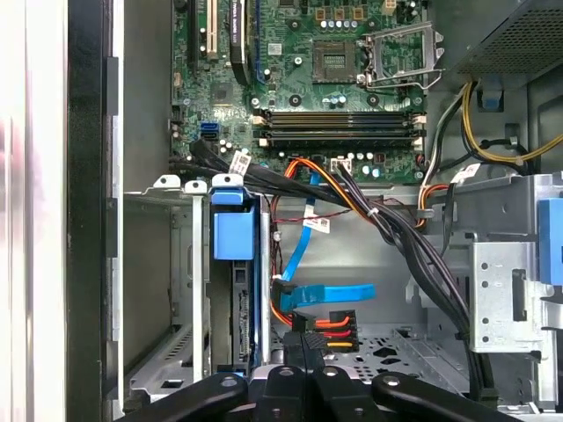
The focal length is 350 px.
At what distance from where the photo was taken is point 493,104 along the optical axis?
34.3 cm

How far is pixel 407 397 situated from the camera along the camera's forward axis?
103mm

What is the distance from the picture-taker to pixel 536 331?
0.19 metres

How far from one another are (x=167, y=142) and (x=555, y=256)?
11.63 inches

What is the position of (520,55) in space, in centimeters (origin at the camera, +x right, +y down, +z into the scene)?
(19.0, -12.6, 27.3)

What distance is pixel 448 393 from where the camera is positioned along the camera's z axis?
0.337 feet

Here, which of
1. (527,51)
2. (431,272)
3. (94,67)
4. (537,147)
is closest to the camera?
(94,67)

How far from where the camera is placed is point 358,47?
1.101ft

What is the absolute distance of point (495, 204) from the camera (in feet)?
0.73

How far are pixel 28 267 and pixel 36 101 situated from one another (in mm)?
172

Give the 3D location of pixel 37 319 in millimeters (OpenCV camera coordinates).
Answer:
(-249, 108, 356)

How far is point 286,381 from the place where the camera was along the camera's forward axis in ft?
0.35

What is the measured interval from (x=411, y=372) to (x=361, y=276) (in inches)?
4.29

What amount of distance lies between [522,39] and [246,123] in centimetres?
22.7

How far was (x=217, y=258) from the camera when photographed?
0.19m

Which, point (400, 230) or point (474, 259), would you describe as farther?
point (400, 230)

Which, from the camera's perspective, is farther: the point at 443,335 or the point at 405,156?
the point at 405,156

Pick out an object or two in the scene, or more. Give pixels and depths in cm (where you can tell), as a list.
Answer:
- black wire connector [330,324]
- blue flat wire [330,293]
- disk [235,265]: 19.9 cm
